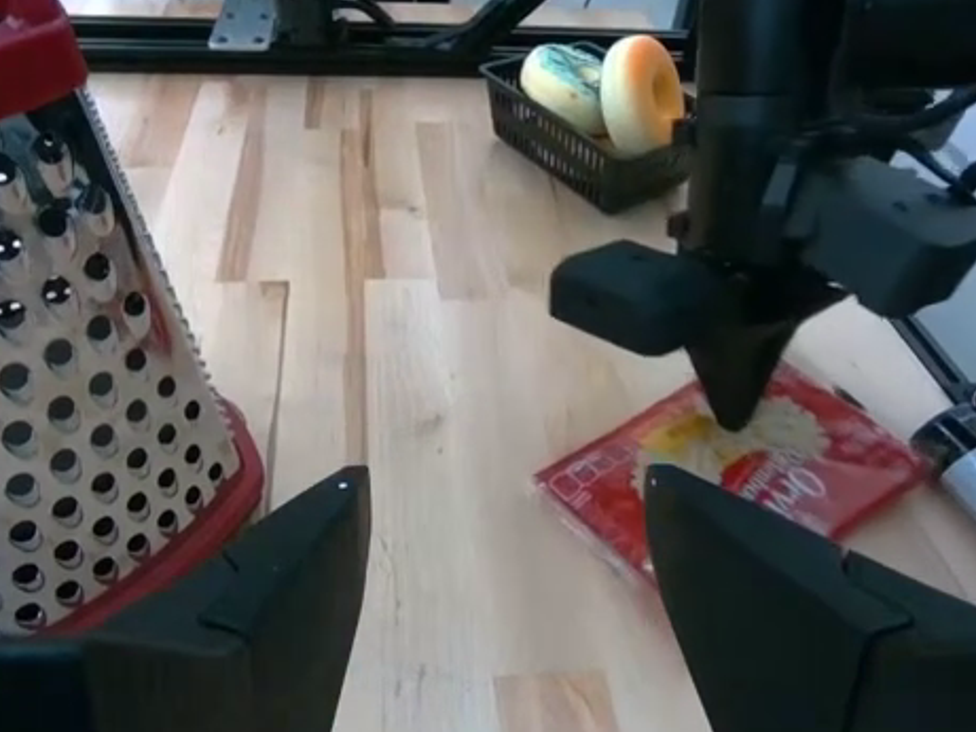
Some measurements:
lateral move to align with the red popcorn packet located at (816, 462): right by 0.159 m
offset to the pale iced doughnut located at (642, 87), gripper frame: right by 0.112 m, up by 0.076 m, forward by 0.376 m
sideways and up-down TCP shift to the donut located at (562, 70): right by 0.065 m, up by 0.088 m
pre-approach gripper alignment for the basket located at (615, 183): right by 0.098 m, up by 0.017 m
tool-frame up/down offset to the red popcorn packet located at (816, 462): down by 0.093 m
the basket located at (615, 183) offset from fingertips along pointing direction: 0.372 m
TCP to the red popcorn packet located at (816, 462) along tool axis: 0.187 m
